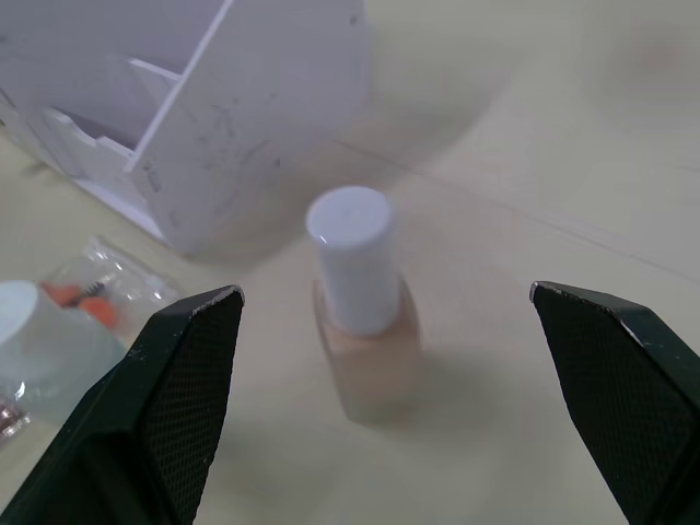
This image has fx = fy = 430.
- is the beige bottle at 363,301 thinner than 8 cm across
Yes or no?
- Yes
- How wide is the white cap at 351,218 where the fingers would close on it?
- Around 2.1 cm
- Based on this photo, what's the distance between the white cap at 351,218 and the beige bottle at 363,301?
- Around 2.7 cm
